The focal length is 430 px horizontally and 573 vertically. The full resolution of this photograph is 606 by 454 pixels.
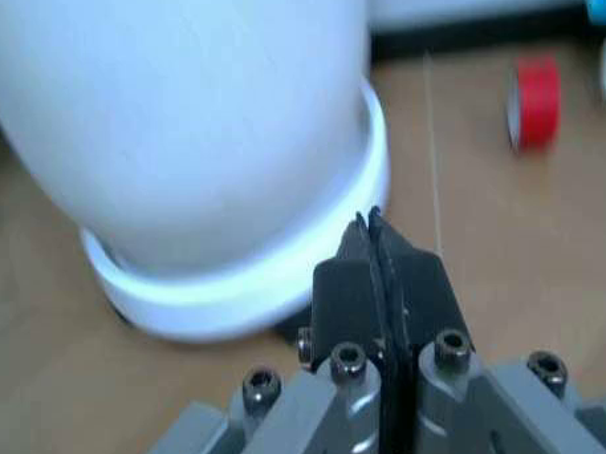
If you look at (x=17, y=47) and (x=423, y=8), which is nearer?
(x=17, y=47)

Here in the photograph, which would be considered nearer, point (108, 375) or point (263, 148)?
point (263, 148)

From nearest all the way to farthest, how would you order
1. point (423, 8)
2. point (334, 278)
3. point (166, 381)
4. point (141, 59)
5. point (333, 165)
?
point (334, 278)
point (141, 59)
point (333, 165)
point (166, 381)
point (423, 8)

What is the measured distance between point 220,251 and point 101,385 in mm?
246

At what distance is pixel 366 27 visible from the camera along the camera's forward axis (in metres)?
0.422

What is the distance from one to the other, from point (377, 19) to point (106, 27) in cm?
62.5

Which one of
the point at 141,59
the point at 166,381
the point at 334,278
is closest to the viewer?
the point at 334,278

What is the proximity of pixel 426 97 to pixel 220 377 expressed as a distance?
21.06 inches

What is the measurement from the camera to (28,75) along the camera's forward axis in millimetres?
345

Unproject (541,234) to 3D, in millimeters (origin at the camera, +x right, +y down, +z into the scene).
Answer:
(313, 7, 540)

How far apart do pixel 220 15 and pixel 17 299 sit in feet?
1.865

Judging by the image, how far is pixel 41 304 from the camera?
663 mm

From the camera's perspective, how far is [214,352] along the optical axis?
53.7cm

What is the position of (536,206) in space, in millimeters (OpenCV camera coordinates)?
(323, -22, 570)

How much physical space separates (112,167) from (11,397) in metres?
0.352

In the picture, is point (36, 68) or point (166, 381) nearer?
point (36, 68)

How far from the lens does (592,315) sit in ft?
1.492

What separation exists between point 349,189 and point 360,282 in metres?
0.354

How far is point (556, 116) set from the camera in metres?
0.555

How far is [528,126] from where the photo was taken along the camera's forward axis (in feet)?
1.868

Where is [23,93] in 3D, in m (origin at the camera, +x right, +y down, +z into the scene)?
(-0.227, -0.081, 0.358)

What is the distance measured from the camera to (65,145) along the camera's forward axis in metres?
0.374

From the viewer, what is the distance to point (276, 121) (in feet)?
1.201
